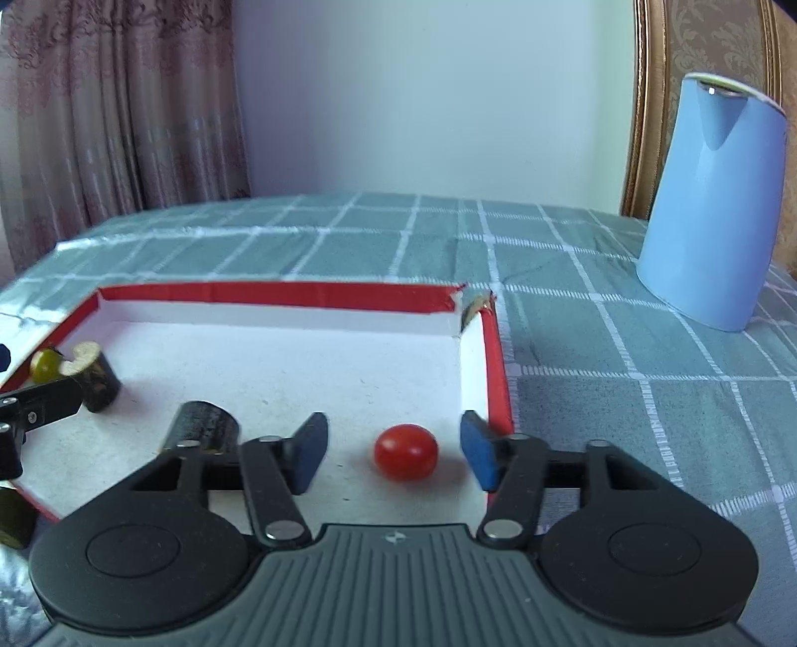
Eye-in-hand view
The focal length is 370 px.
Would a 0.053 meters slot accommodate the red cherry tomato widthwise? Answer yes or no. Yes
